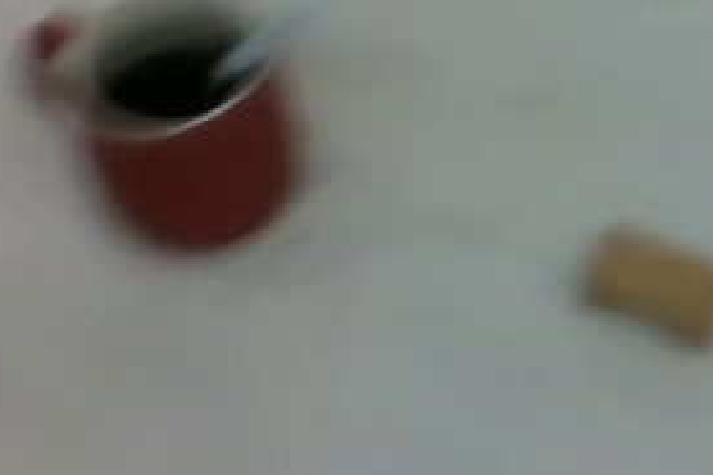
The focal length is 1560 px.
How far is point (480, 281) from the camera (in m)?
0.677
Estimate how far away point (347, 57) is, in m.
0.738
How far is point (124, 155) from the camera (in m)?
0.631
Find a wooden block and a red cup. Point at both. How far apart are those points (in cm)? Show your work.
Wooden block: at (670, 288), depth ≈ 64.5 cm
Red cup: at (198, 181), depth ≈ 64.6 cm
Offset in the image plane ≈ 20.0 cm
Depth offset = 64.6 - 64.5 = 0.1 cm
Distance = √(offset in the image plane² + depth offset²) = √(20.0² + 0.1²) = 20.0 cm
